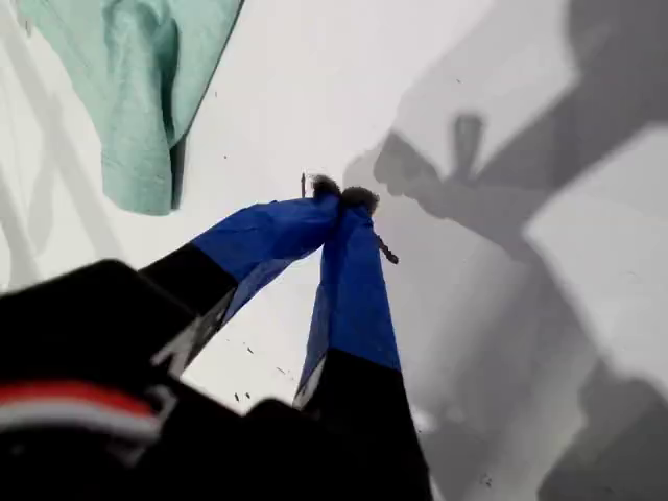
Can you tell me which is farther away, the point at 573,485 or the point at 100,121?
the point at 100,121

the depth at the point at 222,57?
255 mm

Depth of the point at 275,347 from the viewer?
264 mm

